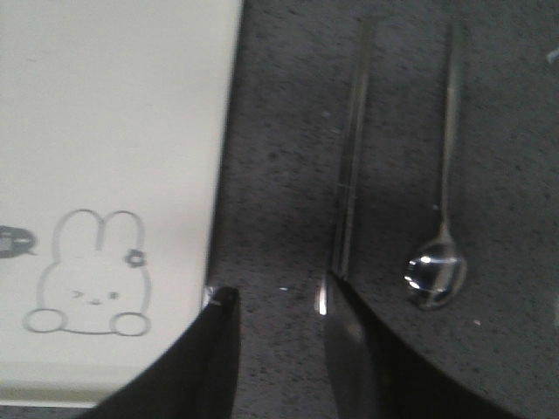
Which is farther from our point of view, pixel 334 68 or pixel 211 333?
pixel 334 68

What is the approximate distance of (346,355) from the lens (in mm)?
91

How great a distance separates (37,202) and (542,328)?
0.316m

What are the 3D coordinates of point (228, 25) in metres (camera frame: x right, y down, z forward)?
(-0.029, -0.103, 0.257)

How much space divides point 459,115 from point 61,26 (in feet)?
0.806

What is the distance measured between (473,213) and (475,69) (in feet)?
0.301

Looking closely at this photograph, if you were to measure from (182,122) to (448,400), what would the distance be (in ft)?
0.723

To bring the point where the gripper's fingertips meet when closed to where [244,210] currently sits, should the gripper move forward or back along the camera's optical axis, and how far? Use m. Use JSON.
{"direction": "forward", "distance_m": 0.142}

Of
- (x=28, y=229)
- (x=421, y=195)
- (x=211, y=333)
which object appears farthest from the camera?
(x=421, y=195)

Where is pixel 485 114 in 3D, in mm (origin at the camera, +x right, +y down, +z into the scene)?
(133, -54, 276)

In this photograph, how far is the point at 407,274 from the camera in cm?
26.7

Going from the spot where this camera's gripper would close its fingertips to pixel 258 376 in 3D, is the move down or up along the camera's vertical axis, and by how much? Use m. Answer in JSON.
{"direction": "down", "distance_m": 0.073}

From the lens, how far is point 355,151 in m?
0.266

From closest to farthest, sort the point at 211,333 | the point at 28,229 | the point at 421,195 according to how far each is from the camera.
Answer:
1. the point at 211,333
2. the point at 28,229
3. the point at 421,195

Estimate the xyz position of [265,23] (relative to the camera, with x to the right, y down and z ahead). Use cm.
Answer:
(-0.7, -10.8, 26.4)

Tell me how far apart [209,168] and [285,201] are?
0.162ft

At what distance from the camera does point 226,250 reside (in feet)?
0.841

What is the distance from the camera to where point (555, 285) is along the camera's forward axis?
277 millimetres

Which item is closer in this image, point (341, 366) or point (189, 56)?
point (341, 366)

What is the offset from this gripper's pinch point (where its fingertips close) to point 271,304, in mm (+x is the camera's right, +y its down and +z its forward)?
(-6, 31, 142)

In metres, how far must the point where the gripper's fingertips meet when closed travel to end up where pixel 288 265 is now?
0.144

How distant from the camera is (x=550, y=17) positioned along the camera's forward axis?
0.929 feet

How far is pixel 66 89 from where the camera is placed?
249 mm

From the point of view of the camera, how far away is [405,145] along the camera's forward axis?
270 mm

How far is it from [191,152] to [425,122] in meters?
0.147

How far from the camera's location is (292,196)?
0.858ft
